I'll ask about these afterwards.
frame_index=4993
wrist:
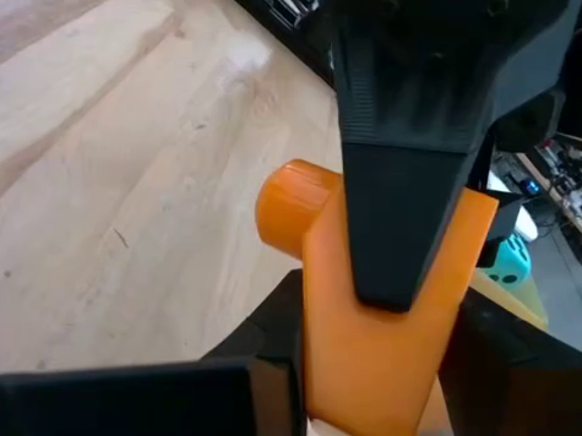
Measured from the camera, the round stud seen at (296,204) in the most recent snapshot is ten centimetres away.
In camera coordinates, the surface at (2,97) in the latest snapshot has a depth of twenty-three centimetres.
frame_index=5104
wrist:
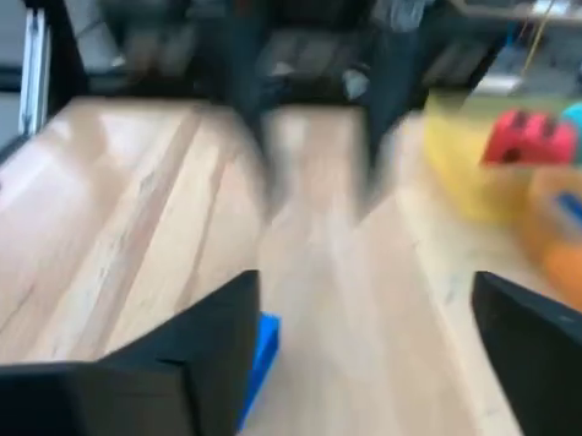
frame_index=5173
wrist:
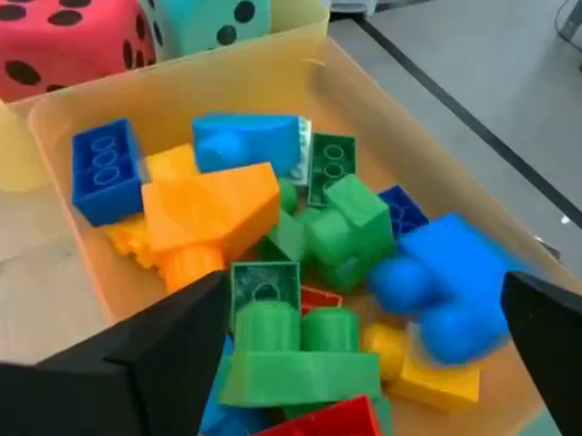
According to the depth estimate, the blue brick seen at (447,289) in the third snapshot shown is eighteen centimetres from the camera.
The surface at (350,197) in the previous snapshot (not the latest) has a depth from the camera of forty-two centimetres.
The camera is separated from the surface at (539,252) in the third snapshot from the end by four hundred one centimetres.
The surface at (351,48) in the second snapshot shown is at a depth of nineteen centimetres.
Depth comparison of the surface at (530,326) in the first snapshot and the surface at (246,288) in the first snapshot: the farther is the surface at (246,288) in the first snapshot.
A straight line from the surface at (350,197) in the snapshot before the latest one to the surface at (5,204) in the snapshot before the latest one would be thirty-three centimetres long.
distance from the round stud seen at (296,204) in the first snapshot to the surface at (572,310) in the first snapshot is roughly four hundred sixty-eight centimetres
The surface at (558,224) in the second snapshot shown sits thirty centimetres from the camera.
